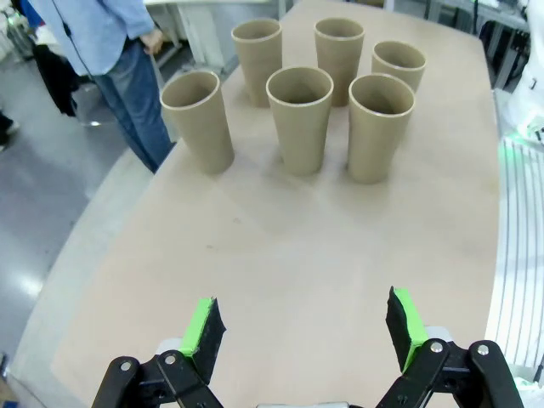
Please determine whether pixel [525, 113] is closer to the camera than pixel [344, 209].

No

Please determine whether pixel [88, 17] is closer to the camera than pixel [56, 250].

Yes

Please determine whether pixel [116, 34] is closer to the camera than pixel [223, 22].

Yes

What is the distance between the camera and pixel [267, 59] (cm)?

48.3 centimetres

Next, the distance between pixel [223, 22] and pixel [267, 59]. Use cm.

179.3 centimetres

